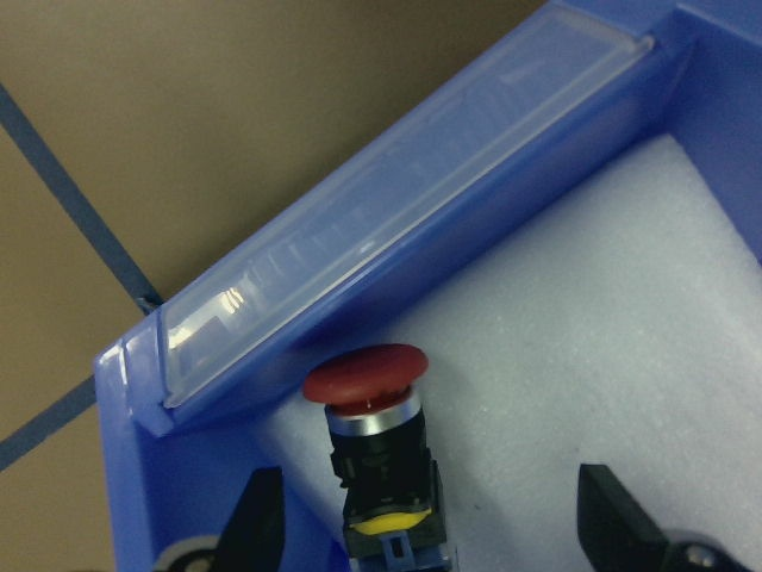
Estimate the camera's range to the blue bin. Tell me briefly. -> Maybe 138 millimeters.
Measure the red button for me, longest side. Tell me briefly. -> Around 37 millimeters long.
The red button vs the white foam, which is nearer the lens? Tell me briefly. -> Going with the red button.
